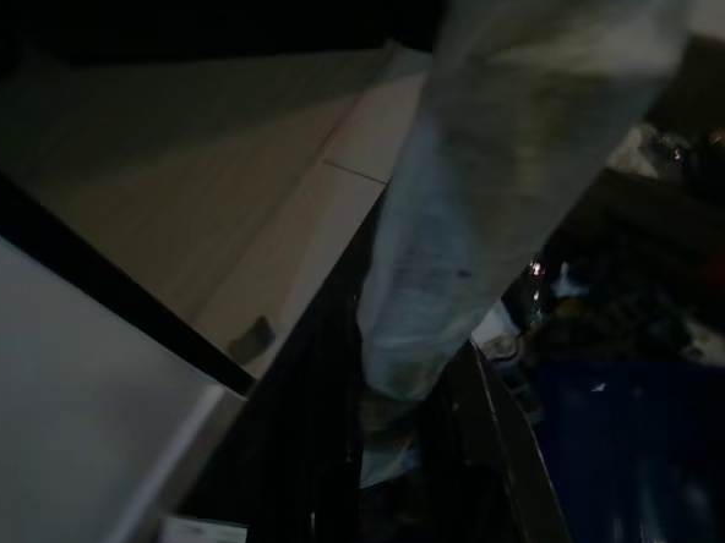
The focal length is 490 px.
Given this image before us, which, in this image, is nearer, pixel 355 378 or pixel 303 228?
pixel 355 378

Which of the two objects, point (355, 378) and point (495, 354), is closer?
point (355, 378)

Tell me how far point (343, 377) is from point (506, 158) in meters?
0.038

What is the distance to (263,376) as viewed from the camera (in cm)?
70.8

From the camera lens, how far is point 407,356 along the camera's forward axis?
66 millimetres

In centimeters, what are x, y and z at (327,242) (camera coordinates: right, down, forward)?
(-5.8, -4.5, 77.1)

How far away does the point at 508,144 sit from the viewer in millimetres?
64

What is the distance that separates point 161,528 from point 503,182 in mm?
755

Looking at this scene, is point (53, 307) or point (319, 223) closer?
point (53, 307)

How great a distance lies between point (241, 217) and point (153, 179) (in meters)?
0.185

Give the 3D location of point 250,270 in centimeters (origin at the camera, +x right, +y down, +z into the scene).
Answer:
(-18.0, 0.0, 76.6)

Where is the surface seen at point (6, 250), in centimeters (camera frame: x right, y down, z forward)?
(-26.8, -1.6, 35.3)

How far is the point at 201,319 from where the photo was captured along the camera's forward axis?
745 millimetres

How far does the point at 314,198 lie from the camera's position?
2.630 feet

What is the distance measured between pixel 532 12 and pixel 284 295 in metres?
0.676

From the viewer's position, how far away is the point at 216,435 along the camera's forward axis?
69.6 cm

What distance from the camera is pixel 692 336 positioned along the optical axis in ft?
1.984

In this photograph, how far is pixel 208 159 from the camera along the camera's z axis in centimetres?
84.7

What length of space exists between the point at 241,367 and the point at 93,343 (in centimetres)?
26.7

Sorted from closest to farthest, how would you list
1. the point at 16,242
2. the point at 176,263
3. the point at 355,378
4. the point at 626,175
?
the point at 355,378, the point at 16,242, the point at 626,175, the point at 176,263

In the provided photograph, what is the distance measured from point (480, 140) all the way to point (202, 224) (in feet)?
2.590

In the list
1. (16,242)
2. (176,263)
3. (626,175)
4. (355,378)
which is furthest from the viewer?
(176,263)

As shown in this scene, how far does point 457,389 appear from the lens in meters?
0.073
